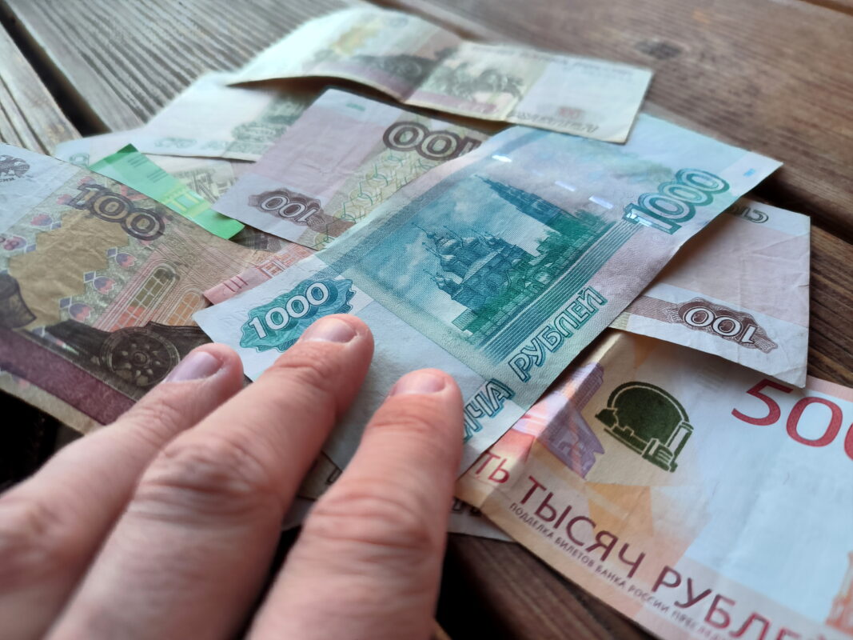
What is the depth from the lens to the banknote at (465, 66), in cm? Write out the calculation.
Edge pixels: (277, 41), (643, 99)
Physical size parallel to the image plane ≈ 14.0 cm
Size in pixels = √((643 − 277)² + (99 − 41)²) = 371 px
Focal length ≈ 590 px
Depth = focal length × physical size / size in pixels = 590 × 14.0 / 371 = 22.3 cm
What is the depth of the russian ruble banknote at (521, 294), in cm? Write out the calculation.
Edge pixels: (327, 443), (779, 166)
Physical size parallel to the image plane ≈ 14.0 cm
Size in pixels = √((779 − 327)² + (443 − 166)²) = 530 px
Depth = focal length × physical size / size in pixels = 590 × 14.0 / 530 = 15.6 cm
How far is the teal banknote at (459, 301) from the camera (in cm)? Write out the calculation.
Edge pixels: (326, 445), (778, 165)
Physical size parallel to the image plane ≈ 14.0 cm
Size in pixels = √((778 − 326)² + (445 − 165)²) = 532 px
Depth = focal length × physical size / size in pixels = 590 × 14.0 / 532 = 15.5 cm
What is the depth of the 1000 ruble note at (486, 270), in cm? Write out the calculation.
Edge pixels: (326, 444), (780, 165)
Physical size parallel to the image plane ≈ 14.1 cm
Size in pixels = √((780 − 326)² + (444 − 165)²) = 533 px
Depth = focal length × physical size / size in pixels = 590 × 14.1 / 533 = 15.6 cm
